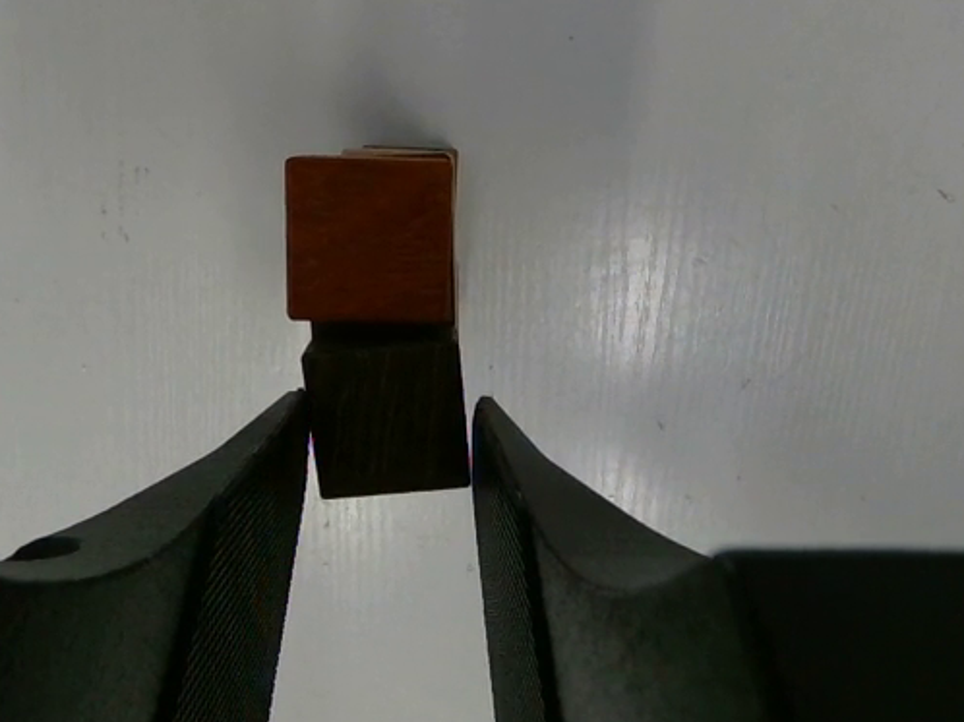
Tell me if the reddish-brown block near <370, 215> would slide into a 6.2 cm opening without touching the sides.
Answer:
Yes
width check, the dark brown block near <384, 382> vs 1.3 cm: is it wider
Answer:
Yes
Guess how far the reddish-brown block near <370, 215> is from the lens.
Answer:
Roughly 13.7 cm
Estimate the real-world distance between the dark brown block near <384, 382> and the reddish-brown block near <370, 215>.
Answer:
Roughly 3.1 cm
